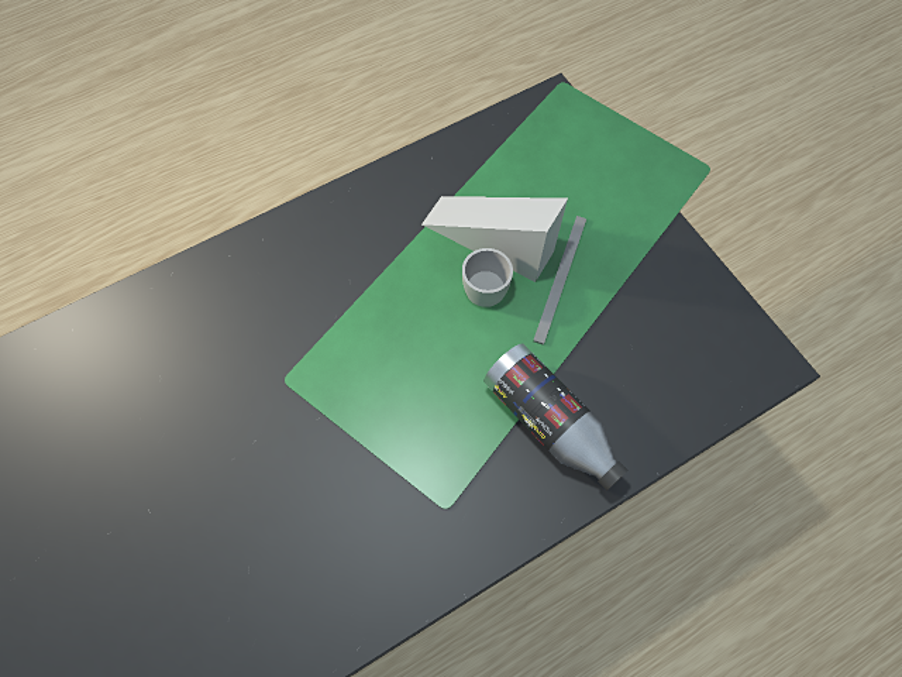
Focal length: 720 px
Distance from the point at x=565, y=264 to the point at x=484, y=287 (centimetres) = 10.3
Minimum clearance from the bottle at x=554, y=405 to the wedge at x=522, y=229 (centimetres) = 9.8
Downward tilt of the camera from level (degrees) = 66
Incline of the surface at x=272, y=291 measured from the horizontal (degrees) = 0
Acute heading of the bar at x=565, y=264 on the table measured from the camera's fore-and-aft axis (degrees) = 20
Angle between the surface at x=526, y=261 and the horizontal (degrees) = 90
